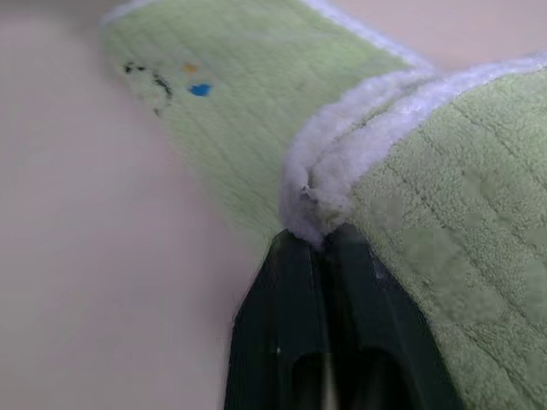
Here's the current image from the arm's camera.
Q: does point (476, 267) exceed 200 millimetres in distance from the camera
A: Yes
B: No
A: B
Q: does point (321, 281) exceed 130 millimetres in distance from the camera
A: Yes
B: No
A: B
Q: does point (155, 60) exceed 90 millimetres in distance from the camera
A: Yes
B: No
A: A
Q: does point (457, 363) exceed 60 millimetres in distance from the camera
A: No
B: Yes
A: B
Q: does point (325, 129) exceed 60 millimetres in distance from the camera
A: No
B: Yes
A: B
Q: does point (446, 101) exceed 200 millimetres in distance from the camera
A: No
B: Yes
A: A
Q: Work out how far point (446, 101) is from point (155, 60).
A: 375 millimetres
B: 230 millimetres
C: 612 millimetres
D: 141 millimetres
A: D
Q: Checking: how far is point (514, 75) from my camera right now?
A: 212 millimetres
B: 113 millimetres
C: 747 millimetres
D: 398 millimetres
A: B
